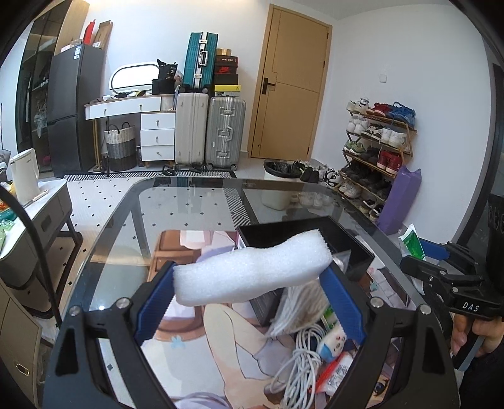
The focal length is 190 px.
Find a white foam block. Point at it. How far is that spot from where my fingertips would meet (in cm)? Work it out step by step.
Where the fingertips would meet: pixel (250, 259), depth ≈ 13.1 cm
White foam block: pixel (238, 276), depth ≈ 9.7 cm
Forward = object depth - fingertip depth = 9.7 - 13.1 = -3.4 cm
Right of the fingertips ≈ -0.6 cm
Down from the fingertips ≈ 0.0 cm
Distance = √(forward² + right² + down²) = √((-3.4)² + (-0.6)² + 0.0²) = 3.5 cm
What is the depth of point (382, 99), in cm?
133.0
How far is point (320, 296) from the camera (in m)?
0.17
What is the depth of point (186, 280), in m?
0.10
